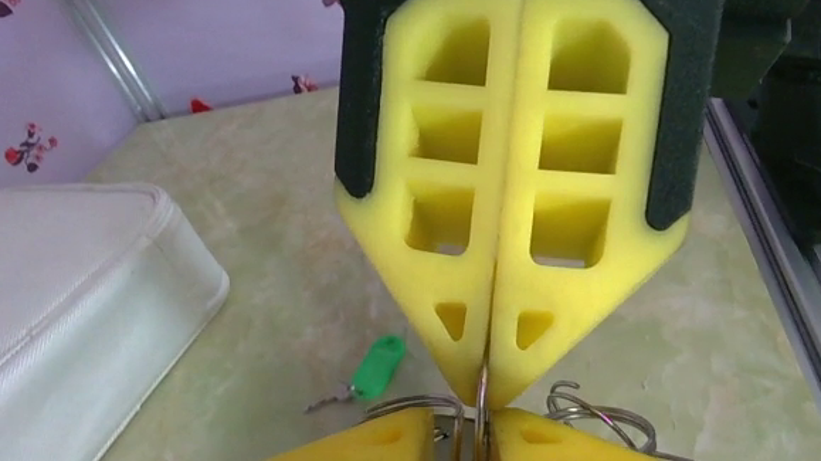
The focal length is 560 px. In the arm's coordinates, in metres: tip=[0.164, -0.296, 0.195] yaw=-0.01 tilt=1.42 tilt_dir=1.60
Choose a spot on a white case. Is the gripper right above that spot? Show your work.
White case: at (111, 282)
Where the gripper would land: (460, 399)
Offset right in the picture ≈ -0.250 m
Offset up in the picture ≈ 0.187 m
Picture right, in the arm's axes = (cos(yaw), sin(yaw)) = (cos(-0.01), sin(-0.01)) = (1.000, -0.010)
Picture up, in the arm's axes = (-sin(yaw), cos(yaw)) = (0.010, 1.000)
Move = offset right × picture right + offset up × picture up = -0.250 × (1.000, -0.010) + 0.187 × (0.010, 1.000) = (-0.248, 0.190) m
New position = tip + move = (0.164, -0.296) + (-0.248, 0.190) = (-0.084, -0.106) m
Length of the move = √((-0.248)² + 0.190²) = 0.312 m
Lined up (within 0.02 m)? 0.312 ≥ 0.02, so no
